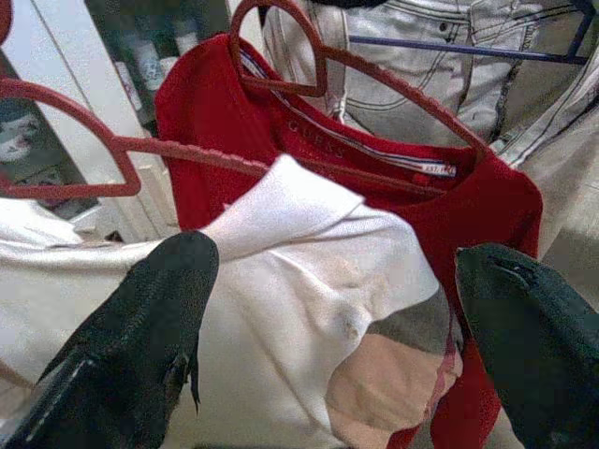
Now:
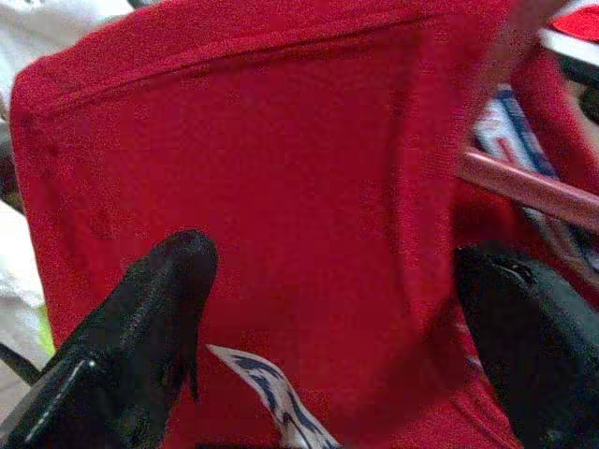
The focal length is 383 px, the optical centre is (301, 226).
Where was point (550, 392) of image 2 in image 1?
on the gripper
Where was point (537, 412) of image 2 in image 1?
on the gripper
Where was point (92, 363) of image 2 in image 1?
on the gripper
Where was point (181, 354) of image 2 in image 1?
on the gripper
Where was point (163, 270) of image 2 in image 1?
on the gripper
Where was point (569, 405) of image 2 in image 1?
on the gripper
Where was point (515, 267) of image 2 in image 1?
on the gripper
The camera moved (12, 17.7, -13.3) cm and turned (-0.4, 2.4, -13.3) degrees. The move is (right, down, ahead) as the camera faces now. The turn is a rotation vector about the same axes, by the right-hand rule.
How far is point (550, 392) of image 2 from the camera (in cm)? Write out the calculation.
In image 1: it moves with the camera, so can't triangulate
Depth by eye: about 6.4 cm
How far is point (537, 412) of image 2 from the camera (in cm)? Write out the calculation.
In image 1: it moves with the camera, so can't triangulate
Depth by eye: about 6.7 cm
